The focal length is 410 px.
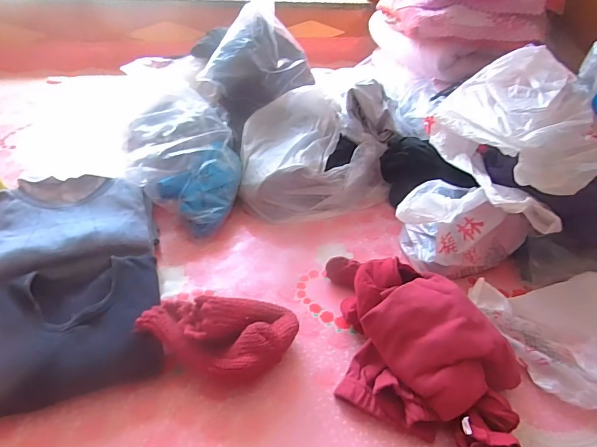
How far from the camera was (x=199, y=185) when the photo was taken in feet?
2.906

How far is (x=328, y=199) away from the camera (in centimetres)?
99.7

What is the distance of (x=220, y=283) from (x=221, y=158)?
305 mm

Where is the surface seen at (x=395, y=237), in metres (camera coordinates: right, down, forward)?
(0.223, 0.032, 0.932)

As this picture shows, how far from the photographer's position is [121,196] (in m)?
0.824

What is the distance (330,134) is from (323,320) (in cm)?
47.2

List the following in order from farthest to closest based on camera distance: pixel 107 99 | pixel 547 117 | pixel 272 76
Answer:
pixel 107 99 > pixel 272 76 > pixel 547 117

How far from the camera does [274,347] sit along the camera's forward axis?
1.996 ft

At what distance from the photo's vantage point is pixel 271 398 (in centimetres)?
61.5

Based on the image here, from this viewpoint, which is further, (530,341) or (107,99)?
(107,99)

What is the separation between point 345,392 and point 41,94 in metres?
1.385

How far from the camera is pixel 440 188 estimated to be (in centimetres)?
86.6

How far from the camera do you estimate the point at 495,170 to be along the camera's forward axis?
822mm

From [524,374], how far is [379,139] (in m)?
0.626

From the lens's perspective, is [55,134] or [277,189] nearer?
[277,189]

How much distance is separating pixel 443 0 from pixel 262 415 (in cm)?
126.6

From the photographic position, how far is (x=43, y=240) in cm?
70.8

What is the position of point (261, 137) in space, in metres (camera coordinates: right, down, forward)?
(-0.091, -0.215, 1.012)

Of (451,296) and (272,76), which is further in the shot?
(272,76)

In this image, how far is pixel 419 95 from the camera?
3.446ft

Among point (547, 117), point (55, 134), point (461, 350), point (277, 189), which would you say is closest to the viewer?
point (461, 350)

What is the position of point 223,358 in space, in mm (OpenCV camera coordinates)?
(-107, 195, 583)

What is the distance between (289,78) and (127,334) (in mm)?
761
